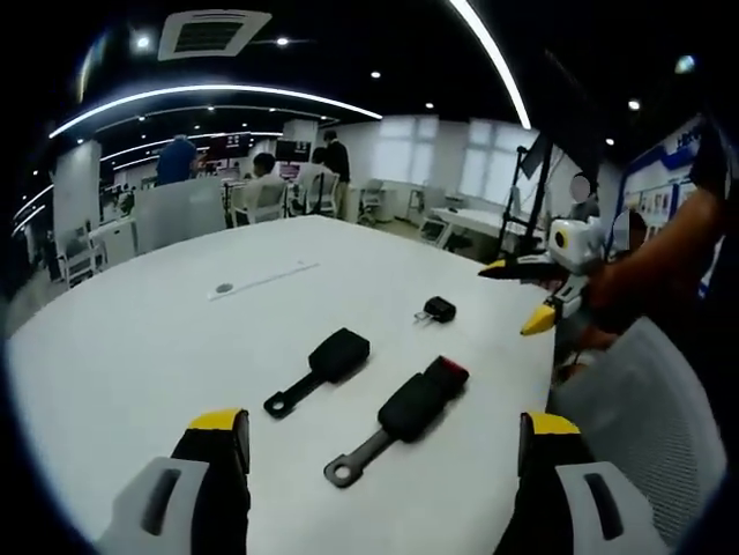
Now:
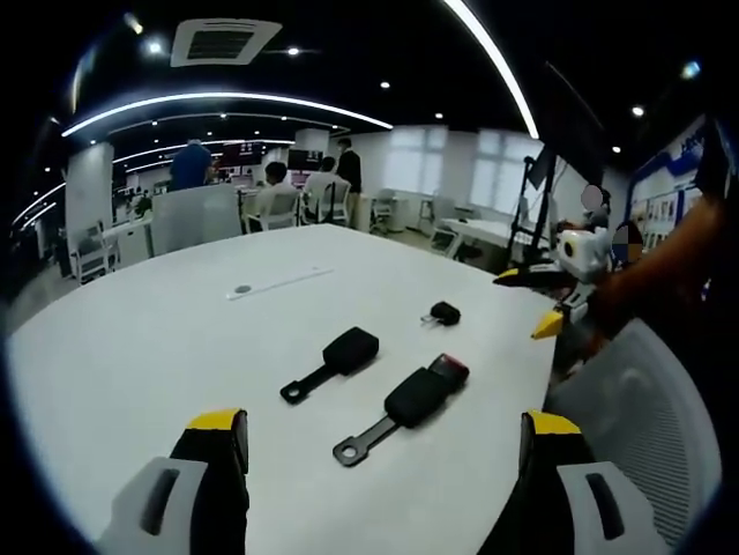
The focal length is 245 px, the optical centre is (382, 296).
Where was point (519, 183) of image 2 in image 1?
[511, 173]
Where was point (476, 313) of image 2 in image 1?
[472, 309]
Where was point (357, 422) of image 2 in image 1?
[348, 437]
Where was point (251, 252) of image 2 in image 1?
[236, 247]
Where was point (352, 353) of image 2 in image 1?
[341, 358]
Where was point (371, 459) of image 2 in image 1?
[365, 478]
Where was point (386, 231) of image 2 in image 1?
[374, 222]
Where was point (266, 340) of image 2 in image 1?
[248, 344]
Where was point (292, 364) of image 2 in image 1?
[277, 371]
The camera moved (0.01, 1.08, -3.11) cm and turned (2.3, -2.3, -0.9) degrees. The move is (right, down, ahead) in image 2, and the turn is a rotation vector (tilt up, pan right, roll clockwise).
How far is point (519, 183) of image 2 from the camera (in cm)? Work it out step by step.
In image 1: (511, 173)
Lens distortion: too large to triangulate
Depth ≈ 338.1 cm
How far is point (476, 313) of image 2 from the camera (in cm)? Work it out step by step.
In image 1: (472, 309)
Lens distortion: small
Without the rotation = (472, 309) rotated by (-2.3, 2.3, 0.9) degrees = (483, 321)
Shift in y = 321 - 313 = 8 px, too small to triangulate
Depth ≈ 50.3 cm
